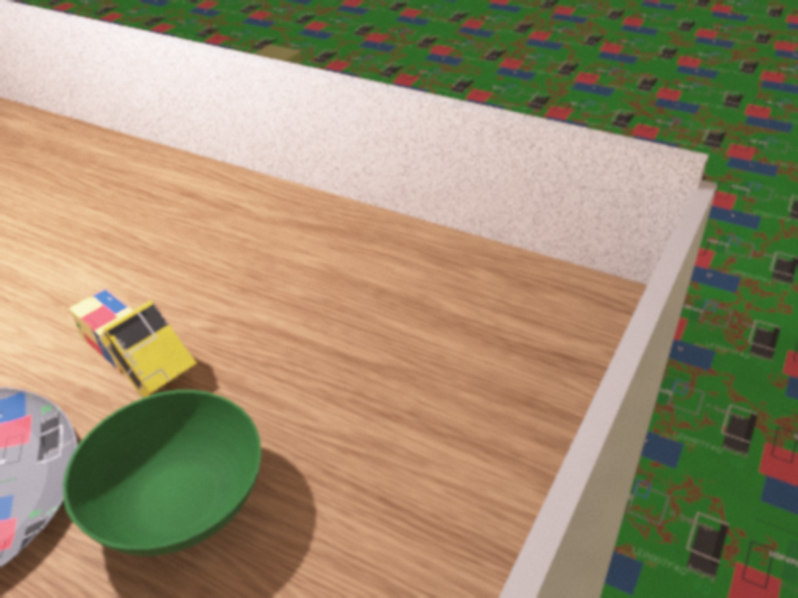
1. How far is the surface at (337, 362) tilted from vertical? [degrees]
90
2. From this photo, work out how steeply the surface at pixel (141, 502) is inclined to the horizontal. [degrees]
4
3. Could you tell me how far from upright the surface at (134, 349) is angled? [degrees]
49
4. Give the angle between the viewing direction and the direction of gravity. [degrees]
49
